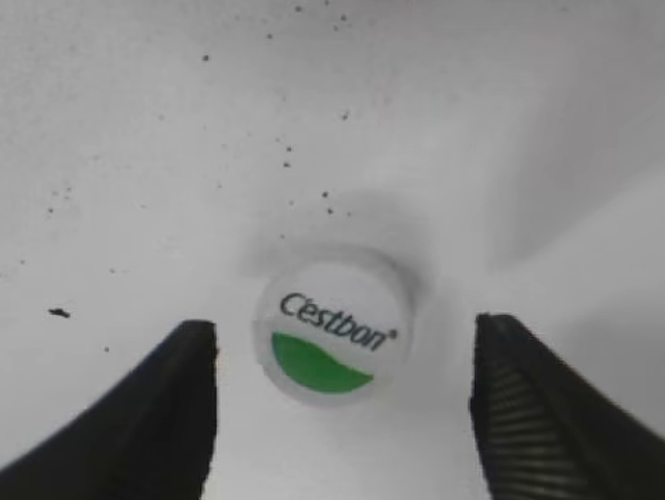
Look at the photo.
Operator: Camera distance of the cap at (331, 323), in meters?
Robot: 0.13 meters or so.
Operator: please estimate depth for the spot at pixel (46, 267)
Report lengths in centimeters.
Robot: 14 centimeters from the camera.
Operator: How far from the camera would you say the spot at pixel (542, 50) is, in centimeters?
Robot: It's roughly 13 centimeters from the lens.
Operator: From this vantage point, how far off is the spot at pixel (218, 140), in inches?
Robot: The spot at pixel (218, 140) sits about 5 inches away.
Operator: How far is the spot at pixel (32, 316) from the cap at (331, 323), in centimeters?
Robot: Straight line: 6 centimeters.
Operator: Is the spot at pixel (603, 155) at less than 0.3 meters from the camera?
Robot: yes
